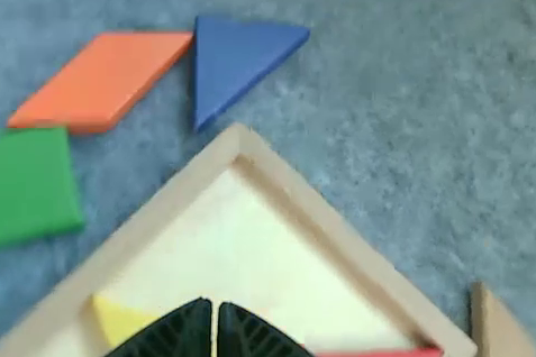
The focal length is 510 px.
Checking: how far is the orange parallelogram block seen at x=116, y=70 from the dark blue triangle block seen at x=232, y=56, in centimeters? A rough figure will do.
Approximately 4 cm
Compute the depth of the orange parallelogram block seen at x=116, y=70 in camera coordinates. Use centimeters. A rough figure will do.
Approximately 18 cm
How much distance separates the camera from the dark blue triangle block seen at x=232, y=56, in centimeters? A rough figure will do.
Approximately 19 cm
